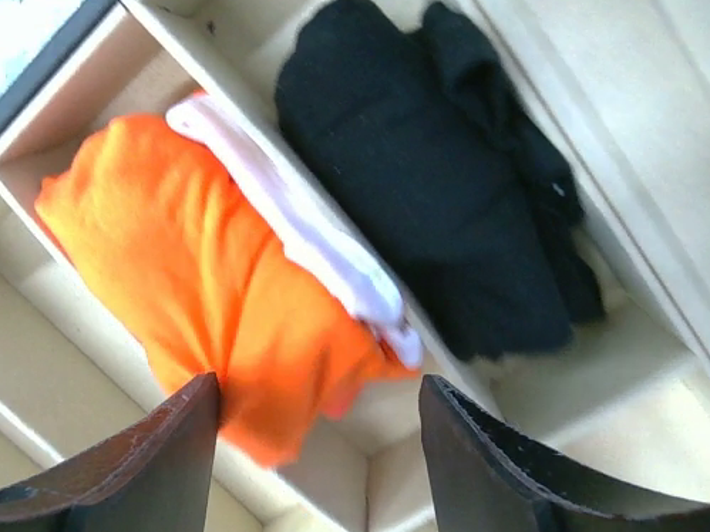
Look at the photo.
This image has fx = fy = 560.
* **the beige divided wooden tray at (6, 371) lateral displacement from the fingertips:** Left: 4.1 inches.
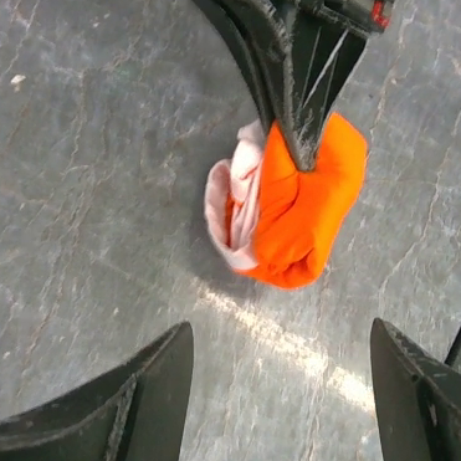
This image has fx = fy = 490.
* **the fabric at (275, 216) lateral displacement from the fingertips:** Left: 0.2 inches.
